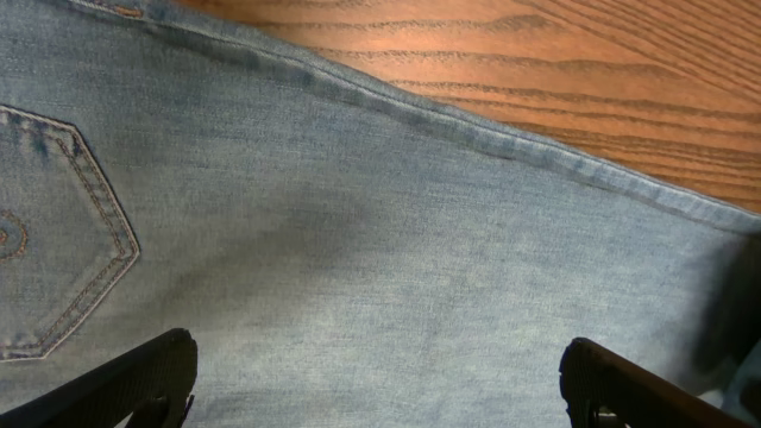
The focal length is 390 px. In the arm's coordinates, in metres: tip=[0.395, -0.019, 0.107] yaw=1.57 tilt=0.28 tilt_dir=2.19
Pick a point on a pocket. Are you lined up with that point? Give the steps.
Pocket: at (67, 238)
Going straight down, the gripper lands at: (330, 215)
Offset right in the image ~ -0.124 m
Offset up in the image ~ -0.004 m
Image right, in the arm's axes = (cos(yaw), sin(yaw)) = (cos(1.57), sin(1.57)) = (0.001, 1.000)
Image up, in the arm's axes = (-sin(yaw), cos(yaw)) = (-1.000, 0.001)
Move = offset right * image right + offset up * image up = -0.124 * (0.001, 1.000) + (-0.004) * (-1.000, 0.001) = (0.004, -0.124) m
Goal = tip + move = (0.395, -0.019) + (0.004, -0.124) = (0.399, -0.143) m
Length of the move = sqrt(0.004**2 + (-0.124)**2) = 0.124 m
Lined up (within 0.02 m)? 0.124 >= 0.02, so no
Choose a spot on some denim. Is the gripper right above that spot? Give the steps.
Denim: at (384, 247)
Going straight down, the gripper lands at: (330, 215)
Offset right in the image ~ 0.030 m
Offset up in the image ~ -0.021 m
Image right, in the arm's axes = (cos(yaw), sin(yaw)) = (cos(1.57), sin(1.57)) = (0.001, 1.000)
Image up, in the arm's axes = (-sin(yaw), cos(yaw)) = (-1.000, 0.001)
Move = offset right * image right + offset up * image up = 0.030 * (0.001, 1.000) + (-0.021) * (-1.000, 0.001) = (0.021, 0.030) m
Goal = tip + move = (0.395, -0.019) + (0.021, 0.030) = (0.416, 0.011) m
Length of the move = sqrt(0.021**2 + 0.030**2) = 0.037 m
Lined up (within 0.02 m)? 0.037 >= 0.02, so no
